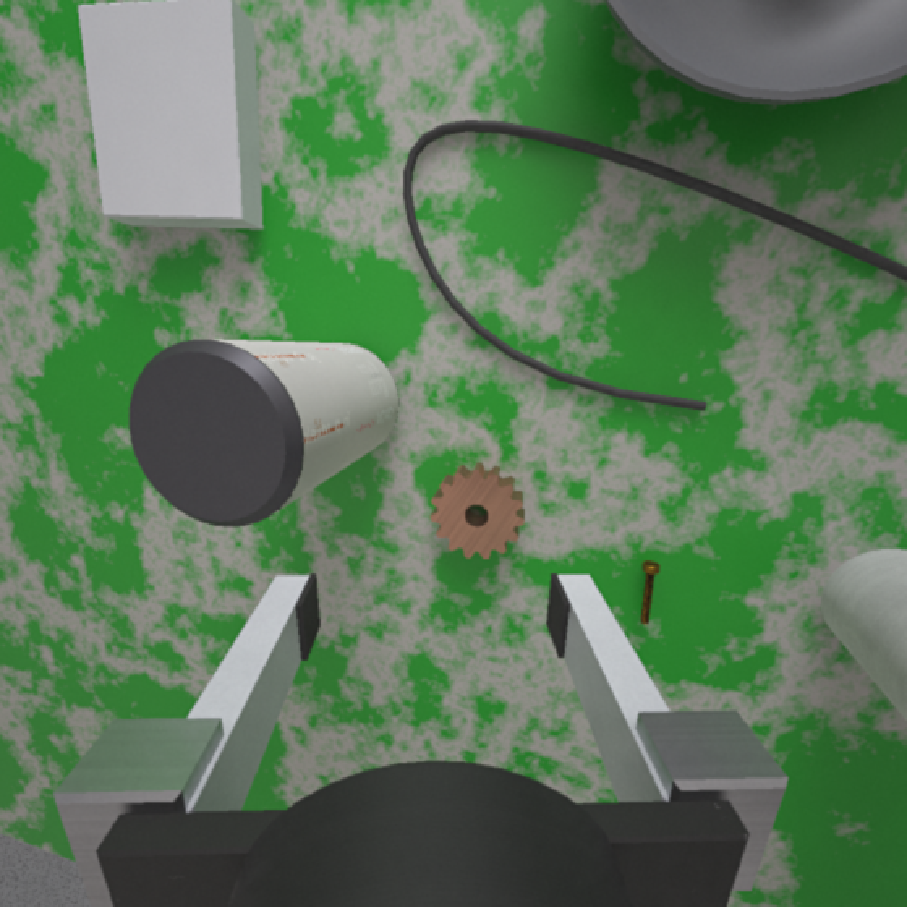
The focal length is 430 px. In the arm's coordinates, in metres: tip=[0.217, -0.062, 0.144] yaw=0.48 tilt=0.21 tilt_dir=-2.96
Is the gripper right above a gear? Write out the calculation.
Gear: at (470, 523)
Spot straight below the gripper: (472, 495)
Gap right in the picture ≈ 0.000 m
Gap up in the picture ≈ -0.018 m
Picture right, in the arm's axes = (cos(yaw), sin(yaw)) = (cos(0.48), sin(0.48)) = (0.887, 0.462)
Picture up, in the arm's axes = (-sin(yaw), cos(yaw)) = (-0.462, 0.887)
Move = gap right * picture right + gap up * picture up = 0.000 * (0.887, 0.462) + (-0.018) * (-0.462, 0.887) = (0.008, -0.016) m
Goal = tip + move = (0.217, -0.062) + (0.008, -0.016) = (0.225, -0.078) m
Distance to move = sqrt(0.008^2 + (-0.016)^2) = 0.018 m
Lined up (within 0.02 m)? 0.018 < 0.02, so yes
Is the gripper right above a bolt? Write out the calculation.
Bolt: at (648, 588)
Spot straight below the gripper: (472, 495)
Gap right in the picture ≈ 0.104 m
Gap up in the picture ≈ -0.053 m
Picture right, in the arm's axes = (cos(yaw), sin(yaw)) = (cos(0.48), sin(0.48)) = (0.887, 0.462)
Picture up, in the arm's axes = (-sin(yaw), cos(yaw)) = (-0.462, 0.887)
Move = gap right * picture right + gap up * picture up = 0.104 * (0.887, 0.462) + (-0.053) * (-0.462, 0.887) = (0.117, 0.001) m
Goal = tip + move = (0.217, -0.062) + (0.117, 0.001) = (0.334, -0.061) m
Distance to move = sqrt(0.117^2 + 0.001^2) = 0.117 m
Lined up (within 0.02 m)? 0.117 >= 0.02, so no
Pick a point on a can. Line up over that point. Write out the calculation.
Can: at (255, 421)
Spot straight below the gripper: (472, 495)
Gap right in the picture ≈ -0.060 m
Gap up in the picture ≈ 0.056 m
Picture right, in the arm's axes = (cos(yaw), sin(yaw)) = (cos(0.48), sin(0.48)) = (0.887, 0.462)
Picture up, in the arm's axes = (-sin(yaw), cos(yaw)) = (-0.462, 0.887)
Move = gap right * picture right + gap up * picture up = -0.060 * (0.887, 0.462) + 0.056 * (-0.462, 0.887) = (-0.079, 0.022) m
Goal = tip + move = (0.217, -0.062) + (-0.079, 0.022) = (0.138, -0.040) m
Distance to move = sqrt((-0.079)^2 + 0.022^2) = 0.082 m
Lined up already (within 0.02 m)? 0.082 >= 0.02, so no
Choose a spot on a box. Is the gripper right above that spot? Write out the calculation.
Box: at (174, 112)
Spot straight below the gripper: (472, 495)
Gap right in the picture ≈ -0.158 m
Gap up in the picture ≈ 0.194 m
Picture right, in the arm's axes = (cos(yaw), sin(yaw)) = (cos(0.48), sin(0.48)) = (0.887, 0.462)
Picture up, in the arm's axes = (-sin(yaw), cos(yaw)) = (-0.462, 0.887)
Move = gap right * picture right + gap up * picture up = -0.158 * (0.887, 0.462) + 0.194 * (-0.462, 0.887) = (-0.230, 0.099) m
Goal = tip + move = (0.217, -0.062) + (-0.230, 0.099) = (-0.013, 0.037) m
Distance to move = sqrt((-0.230)^2 + 0.099^2) = 0.250 m
Lined up (within 0.02 m)? 0.250 >= 0.02, so no
